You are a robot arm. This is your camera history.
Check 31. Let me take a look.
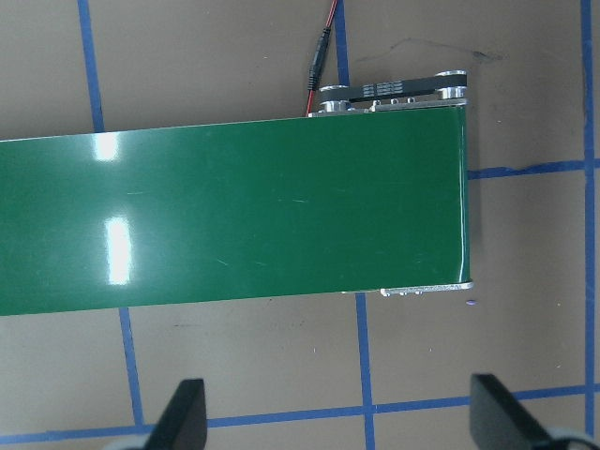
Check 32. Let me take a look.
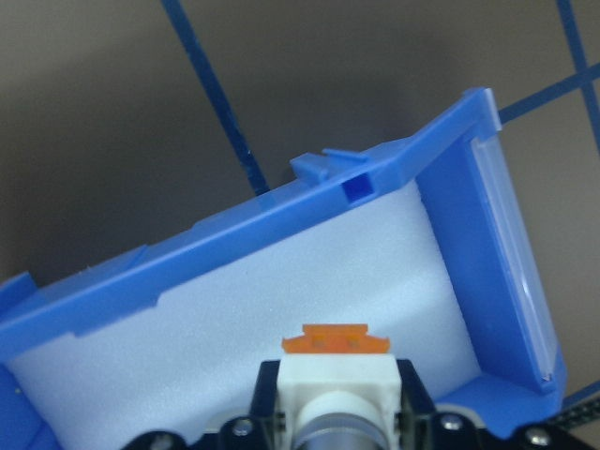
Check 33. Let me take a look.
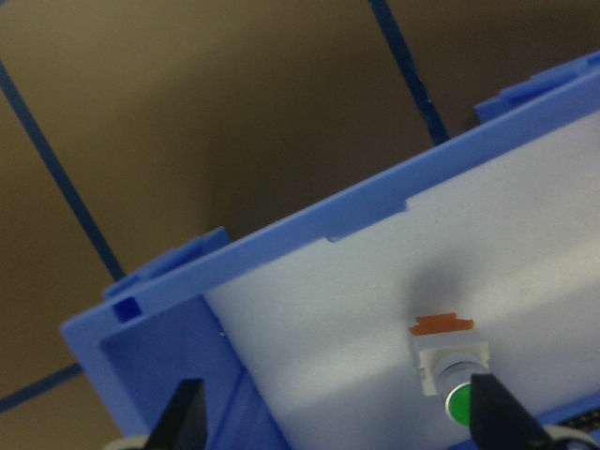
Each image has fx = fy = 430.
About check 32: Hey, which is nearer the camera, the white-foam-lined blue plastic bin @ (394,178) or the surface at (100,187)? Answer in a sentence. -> The white-foam-lined blue plastic bin @ (394,178) sits closer.
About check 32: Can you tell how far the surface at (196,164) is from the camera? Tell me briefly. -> 280 mm from the camera.
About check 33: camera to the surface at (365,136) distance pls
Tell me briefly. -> Somewhere near 278 mm.
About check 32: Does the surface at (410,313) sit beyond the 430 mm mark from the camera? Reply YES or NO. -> NO
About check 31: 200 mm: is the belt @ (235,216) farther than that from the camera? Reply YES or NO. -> YES
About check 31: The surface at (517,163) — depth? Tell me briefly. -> Somewhere near 433 mm.
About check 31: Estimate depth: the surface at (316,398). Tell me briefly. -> 464 mm from the camera.
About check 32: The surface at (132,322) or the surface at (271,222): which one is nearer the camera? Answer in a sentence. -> The nearer one is the surface at (271,222).
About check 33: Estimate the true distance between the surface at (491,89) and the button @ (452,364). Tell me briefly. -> Looks like 171 mm.
